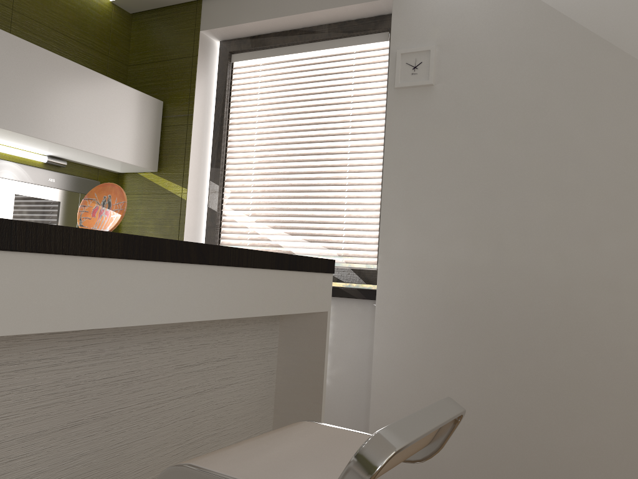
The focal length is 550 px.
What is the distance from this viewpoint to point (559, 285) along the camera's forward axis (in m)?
2.22

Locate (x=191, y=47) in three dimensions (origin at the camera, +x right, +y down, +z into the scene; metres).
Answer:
(-0.77, -1.16, 3.32)

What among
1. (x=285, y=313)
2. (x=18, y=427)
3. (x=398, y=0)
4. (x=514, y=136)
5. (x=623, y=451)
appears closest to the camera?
(x=18, y=427)

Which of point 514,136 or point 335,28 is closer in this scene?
point 514,136

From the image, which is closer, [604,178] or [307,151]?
[604,178]

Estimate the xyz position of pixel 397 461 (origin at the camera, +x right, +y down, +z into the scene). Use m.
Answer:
(0.13, 0.38, 0.95)

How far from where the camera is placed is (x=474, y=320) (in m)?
2.36

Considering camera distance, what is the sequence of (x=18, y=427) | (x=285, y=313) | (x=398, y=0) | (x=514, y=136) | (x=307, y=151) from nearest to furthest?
(x=18, y=427) → (x=285, y=313) → (x=514, y=136) → (x=398, y=0) → (x=307, y=151)

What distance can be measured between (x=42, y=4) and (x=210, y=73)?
0.96 meters

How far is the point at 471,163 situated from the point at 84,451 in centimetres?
185

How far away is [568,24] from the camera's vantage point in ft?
7.52

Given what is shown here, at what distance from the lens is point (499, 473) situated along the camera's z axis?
226 cm

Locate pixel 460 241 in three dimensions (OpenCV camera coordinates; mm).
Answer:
(619, 10, 2412)

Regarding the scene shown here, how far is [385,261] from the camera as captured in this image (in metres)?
2.55

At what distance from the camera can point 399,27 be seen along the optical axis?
8.61ft

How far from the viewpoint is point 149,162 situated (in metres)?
3.27

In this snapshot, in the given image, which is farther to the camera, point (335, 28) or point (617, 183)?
point (335, 28)

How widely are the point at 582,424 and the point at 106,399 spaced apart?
5.78 ft

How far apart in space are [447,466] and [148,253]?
1741mm

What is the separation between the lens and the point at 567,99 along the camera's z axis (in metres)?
2.27

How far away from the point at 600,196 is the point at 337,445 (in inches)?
64.5

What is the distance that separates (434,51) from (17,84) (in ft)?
6.24

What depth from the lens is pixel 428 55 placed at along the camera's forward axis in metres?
2.53
